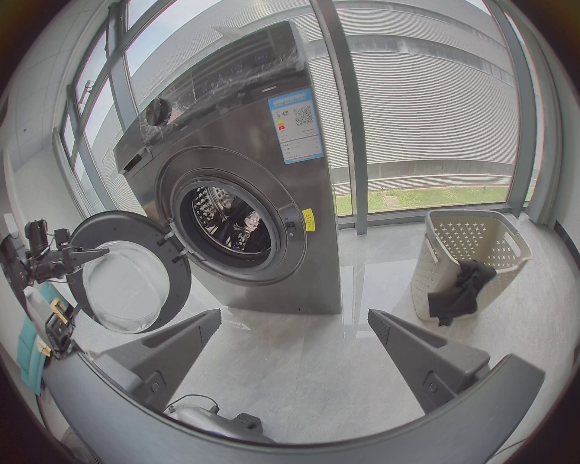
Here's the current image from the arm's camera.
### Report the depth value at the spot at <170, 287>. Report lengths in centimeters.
Around 45.0 centimeters.

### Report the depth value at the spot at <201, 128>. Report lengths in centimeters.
Around 23.3 centimeters.

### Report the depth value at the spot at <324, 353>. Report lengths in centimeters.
Around 48.3 centimeters.

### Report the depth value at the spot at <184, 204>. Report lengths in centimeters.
Around 39.2 centimeters.

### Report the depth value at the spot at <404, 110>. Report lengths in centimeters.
Around 56.2 centimeters.

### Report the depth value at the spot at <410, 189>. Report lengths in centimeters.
Around 82.9 centimeters.

